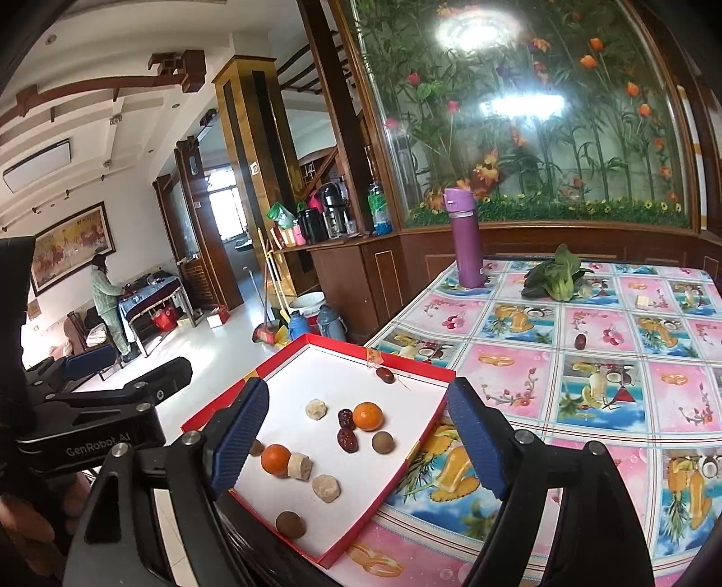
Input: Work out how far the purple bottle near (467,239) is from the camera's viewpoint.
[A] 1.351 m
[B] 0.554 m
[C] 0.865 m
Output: [B]
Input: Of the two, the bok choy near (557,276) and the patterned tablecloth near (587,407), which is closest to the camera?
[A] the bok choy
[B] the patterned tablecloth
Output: [B]
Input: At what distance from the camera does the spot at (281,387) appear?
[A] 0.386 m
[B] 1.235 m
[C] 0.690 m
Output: [A]
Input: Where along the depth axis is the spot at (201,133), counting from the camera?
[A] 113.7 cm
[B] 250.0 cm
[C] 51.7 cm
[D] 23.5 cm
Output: [B]
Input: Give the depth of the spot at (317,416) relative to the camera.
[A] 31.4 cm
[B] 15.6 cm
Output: [A]
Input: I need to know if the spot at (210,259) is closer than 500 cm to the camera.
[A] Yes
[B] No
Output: [A]
